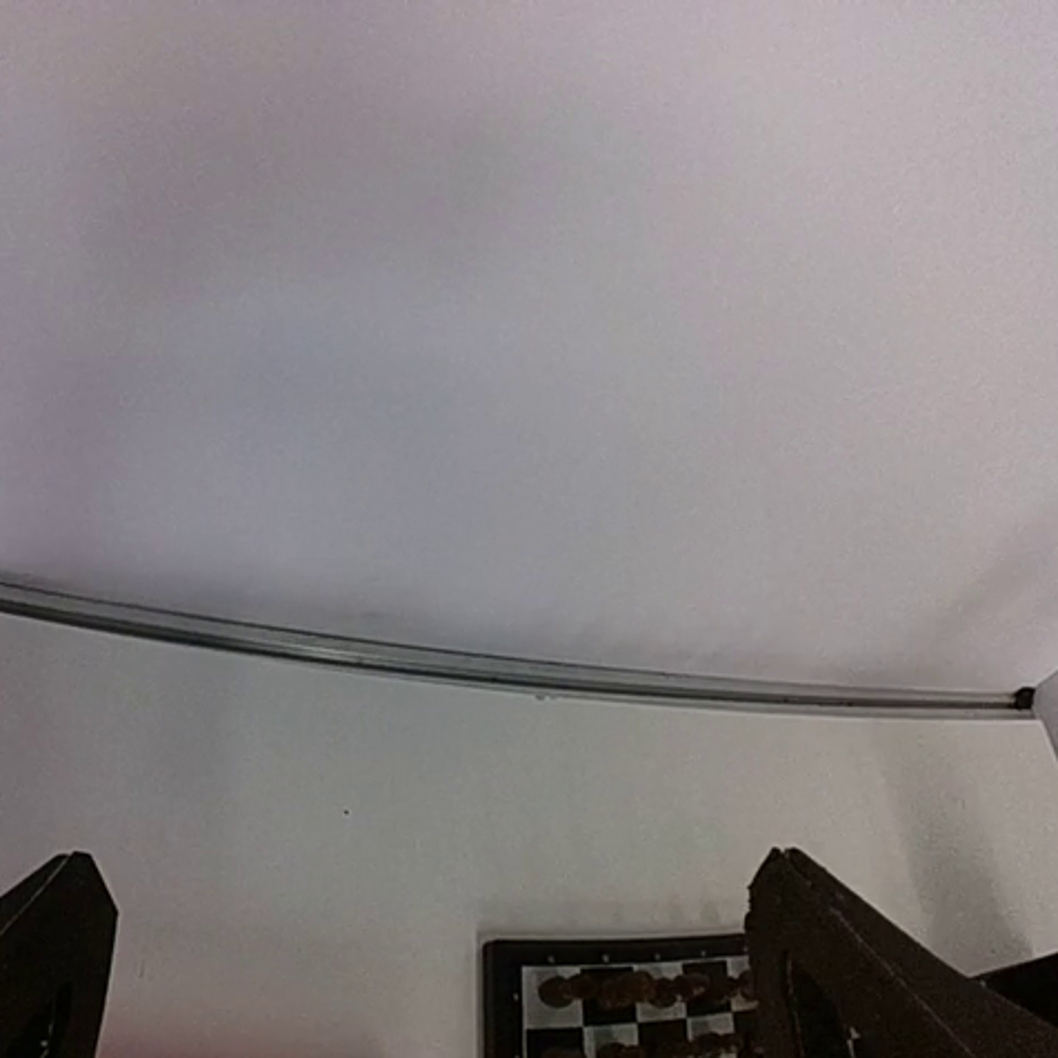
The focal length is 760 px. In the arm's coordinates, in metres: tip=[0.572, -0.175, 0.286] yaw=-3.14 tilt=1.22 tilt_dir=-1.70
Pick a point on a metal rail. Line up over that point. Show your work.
Metal rail: at (405, 650)
Spot straight below the gripper: (217, 1029)
Gap right in the image ≈ 0.084 m
Gap up in the image ≈ 0.234 m
Image right, in the arm's axes = (cos(yaw), sin(yaw)) = (cos(-3.14), sin(-3.14)) = (-1.000, -0.002)
Image up, in the arm's axes = (-sin(yaw), cos(yaw)) = (0.002, -1.000)
Move = gap right * image right + gap up * image up = 0.084 * (-1.000, -0.002) + 0.234 * (0.002, -1.000) = (-0.084, -0.234) m
New position = tip + move = (0.572, -0.175) + (-0.084, -0.234) = (0.488, -0.409) m
Distance to move = sqrt((-0.084)^2 + (-0.234)^2) = 0.249 m
Lined up before moving (within 0.02 m)? 0.249 >= 0.02, so no
